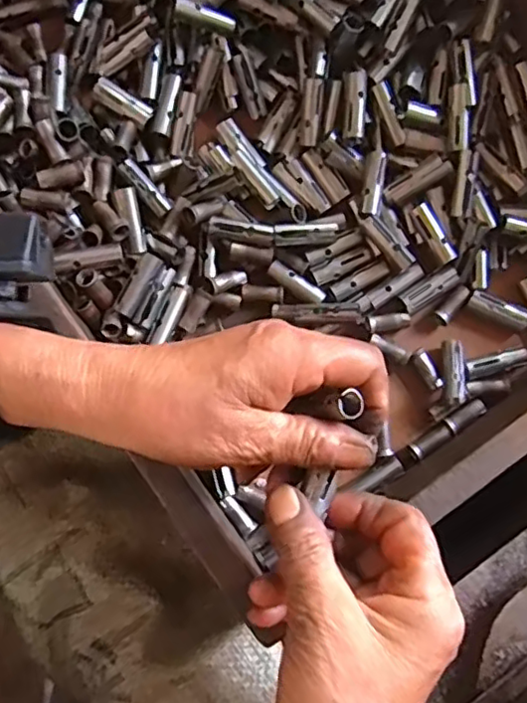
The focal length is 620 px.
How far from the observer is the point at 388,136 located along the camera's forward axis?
35.9 centimetres

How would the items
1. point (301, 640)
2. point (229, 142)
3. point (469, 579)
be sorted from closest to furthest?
point (301, 640) < point (469, 579) < point (229, 142)

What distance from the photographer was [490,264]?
36.6 cm

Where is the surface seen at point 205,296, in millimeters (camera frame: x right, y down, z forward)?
(-33, -32, 352)

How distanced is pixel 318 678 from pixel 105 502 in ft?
0.595

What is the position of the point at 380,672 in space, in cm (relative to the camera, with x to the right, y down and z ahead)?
(4.2, 11.6, 22.4)

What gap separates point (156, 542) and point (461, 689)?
0.179 meters

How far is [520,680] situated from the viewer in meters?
0.294

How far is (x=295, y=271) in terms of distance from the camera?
0.363 meters

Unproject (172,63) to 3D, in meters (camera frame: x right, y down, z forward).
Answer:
(-0.054, -0.171, 0.362)

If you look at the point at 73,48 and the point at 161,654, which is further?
the point at 73,48

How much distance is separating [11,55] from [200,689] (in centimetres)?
38.0

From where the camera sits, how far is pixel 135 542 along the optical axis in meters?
0.360

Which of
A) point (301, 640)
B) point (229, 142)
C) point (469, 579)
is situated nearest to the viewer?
point (301, 640)

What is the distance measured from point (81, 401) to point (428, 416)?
0.678 ft

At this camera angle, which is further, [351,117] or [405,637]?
[351,117]

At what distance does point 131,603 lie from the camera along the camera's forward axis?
348 mm

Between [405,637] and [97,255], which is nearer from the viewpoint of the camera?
[405,637]

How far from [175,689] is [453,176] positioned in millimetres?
323

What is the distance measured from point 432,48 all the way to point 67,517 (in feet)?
1.121

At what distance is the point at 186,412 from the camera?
0.243 m

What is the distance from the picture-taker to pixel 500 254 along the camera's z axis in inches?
14.37

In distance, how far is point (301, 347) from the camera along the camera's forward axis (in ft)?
0.819
